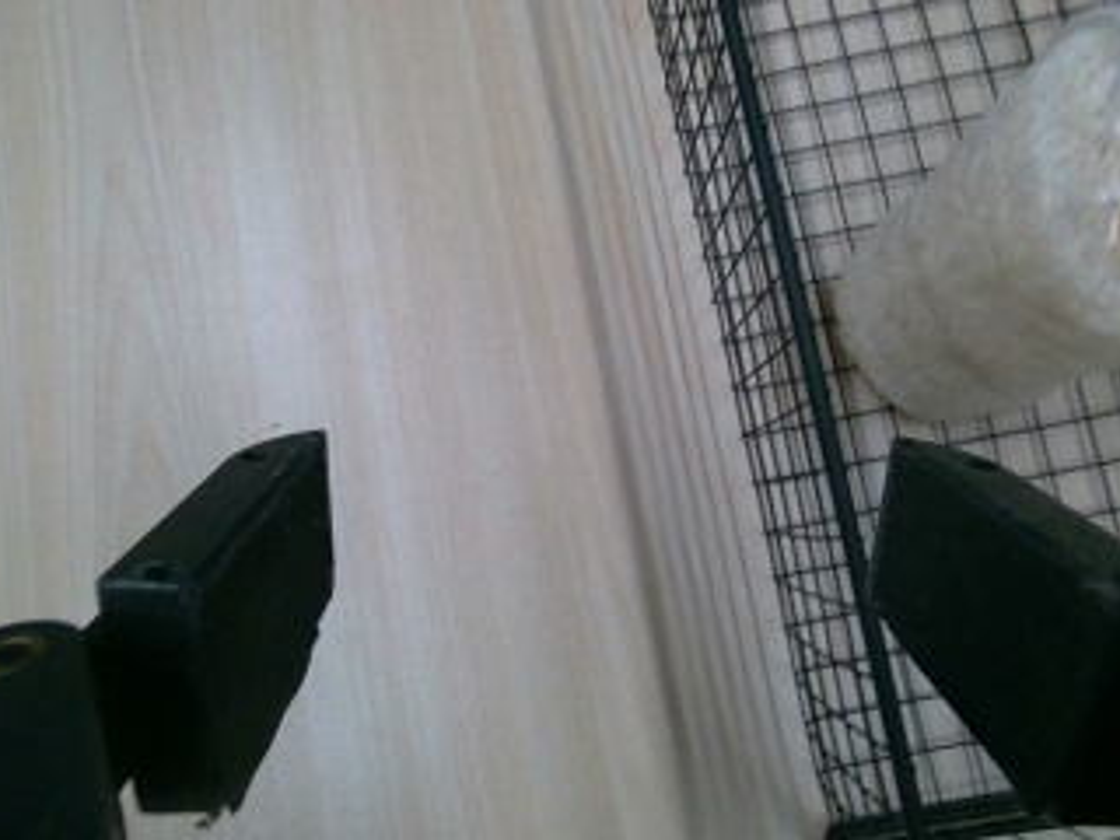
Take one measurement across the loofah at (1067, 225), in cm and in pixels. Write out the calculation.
Actual size ≈ 5.7 cm
Edge pixels: (1018, 75), (1113, 364)
Apparent size = √((1113 - 1018)² + (364 - 75)²) = 304 px
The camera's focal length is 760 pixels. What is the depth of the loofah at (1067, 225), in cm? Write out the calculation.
Depth = focal length · actual size / apparent size = 760 · 5.7 / 304 = 14.2 cm
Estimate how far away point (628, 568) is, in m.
0.214
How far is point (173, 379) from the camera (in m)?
0.228
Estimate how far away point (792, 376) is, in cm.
21.6
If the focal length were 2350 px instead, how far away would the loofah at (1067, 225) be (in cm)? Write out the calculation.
Depth = focal length · actual size / apparent size = 2350 · 5.7 / 304 = 44.1 cm
